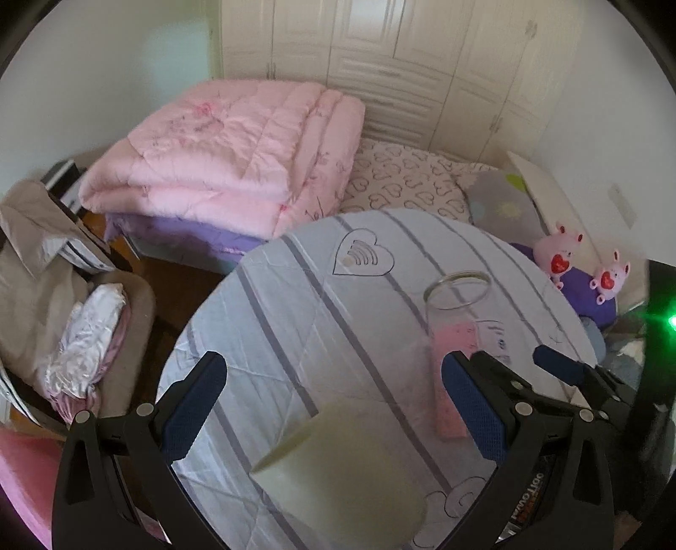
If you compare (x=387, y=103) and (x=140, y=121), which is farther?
(x=140, y=121)

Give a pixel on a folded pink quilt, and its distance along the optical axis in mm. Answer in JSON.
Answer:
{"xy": [228, 157], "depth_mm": 611}

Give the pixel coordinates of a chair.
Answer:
(38, 296)

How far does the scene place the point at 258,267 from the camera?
24.6 cm

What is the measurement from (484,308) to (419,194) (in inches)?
34.84

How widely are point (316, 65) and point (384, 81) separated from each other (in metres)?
0.446

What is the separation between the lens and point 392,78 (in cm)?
124.8

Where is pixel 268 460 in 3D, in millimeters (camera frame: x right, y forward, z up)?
(-34, 113, -98)

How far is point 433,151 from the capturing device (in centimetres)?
160.7

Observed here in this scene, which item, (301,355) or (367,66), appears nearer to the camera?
(301,355)

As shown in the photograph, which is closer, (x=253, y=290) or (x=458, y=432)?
(x=458, y=432)

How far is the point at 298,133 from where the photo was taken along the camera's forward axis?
0.753 metres

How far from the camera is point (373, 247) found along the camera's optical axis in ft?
0.893

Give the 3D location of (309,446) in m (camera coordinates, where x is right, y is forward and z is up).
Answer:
(-0.012, 0.109, -0.082)

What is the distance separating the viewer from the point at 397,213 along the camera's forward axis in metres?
0.310

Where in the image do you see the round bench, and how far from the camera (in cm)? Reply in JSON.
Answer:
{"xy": [296, 305], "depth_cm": 22.8}

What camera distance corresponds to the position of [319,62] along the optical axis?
123.2 cm

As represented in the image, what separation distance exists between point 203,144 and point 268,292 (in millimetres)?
642

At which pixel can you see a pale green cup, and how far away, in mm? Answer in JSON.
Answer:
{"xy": [342, 470], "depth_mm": 106}

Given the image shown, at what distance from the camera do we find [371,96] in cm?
137.9

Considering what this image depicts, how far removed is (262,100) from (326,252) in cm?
95.0
